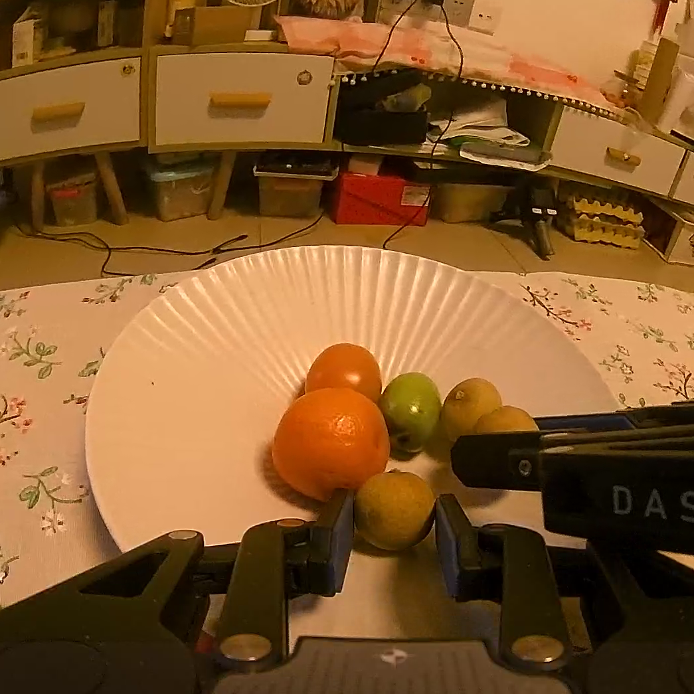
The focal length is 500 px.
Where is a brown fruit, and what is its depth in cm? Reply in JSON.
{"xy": [468, 403], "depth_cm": 19.5}
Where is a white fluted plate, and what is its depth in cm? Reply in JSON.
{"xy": [222, 360], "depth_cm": 20.3}
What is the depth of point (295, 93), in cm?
85.2
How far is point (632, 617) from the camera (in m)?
0.061
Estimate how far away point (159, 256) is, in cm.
89.2
